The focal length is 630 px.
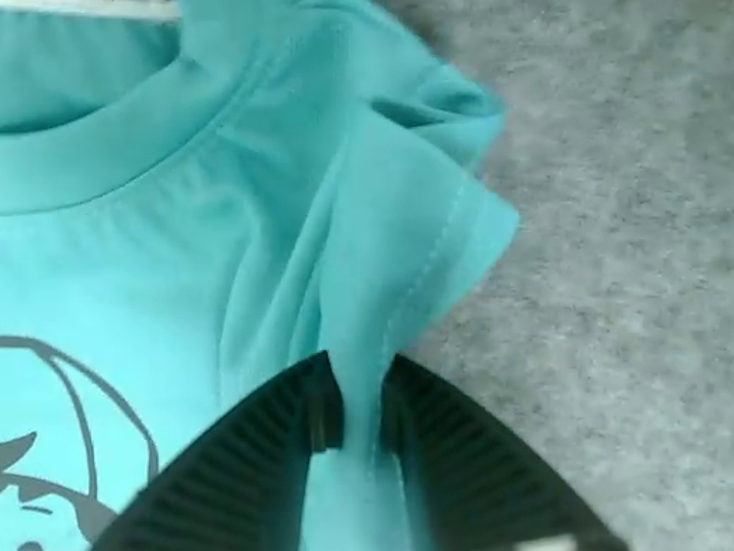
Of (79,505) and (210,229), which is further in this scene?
(79,505)

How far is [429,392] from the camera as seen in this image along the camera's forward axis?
12.0 centimetres

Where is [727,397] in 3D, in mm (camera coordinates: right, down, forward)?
(106, 36, 184)

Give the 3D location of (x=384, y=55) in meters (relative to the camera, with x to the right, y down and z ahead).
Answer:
(0.004, -0.050, 0.142)

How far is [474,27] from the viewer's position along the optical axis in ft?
0.512

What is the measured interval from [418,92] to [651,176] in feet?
0.226

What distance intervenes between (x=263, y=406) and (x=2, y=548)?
0.138m

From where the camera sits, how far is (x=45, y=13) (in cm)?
15.0

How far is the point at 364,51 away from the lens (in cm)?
14.3

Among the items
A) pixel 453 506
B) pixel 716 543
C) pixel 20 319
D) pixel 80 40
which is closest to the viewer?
pixel 453 506

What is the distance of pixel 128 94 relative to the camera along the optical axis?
15.1cm

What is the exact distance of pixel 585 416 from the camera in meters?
0.190

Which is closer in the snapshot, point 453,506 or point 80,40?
point 453,506

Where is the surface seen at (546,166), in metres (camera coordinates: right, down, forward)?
(0.048, -0.029, 0.166)

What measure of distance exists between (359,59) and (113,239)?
0.251 feet

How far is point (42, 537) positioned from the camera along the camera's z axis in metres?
0.197

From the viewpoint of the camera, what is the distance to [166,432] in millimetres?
182

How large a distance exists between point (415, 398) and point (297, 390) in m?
0.022

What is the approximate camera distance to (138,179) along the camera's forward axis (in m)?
0.159

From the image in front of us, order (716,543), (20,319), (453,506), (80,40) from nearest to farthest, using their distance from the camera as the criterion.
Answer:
(453,506) < (80,40) < (20,319) < (716,543)

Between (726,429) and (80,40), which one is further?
(726,429)

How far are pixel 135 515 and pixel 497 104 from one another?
0.123 meters

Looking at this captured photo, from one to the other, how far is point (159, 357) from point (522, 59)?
123 millimetres
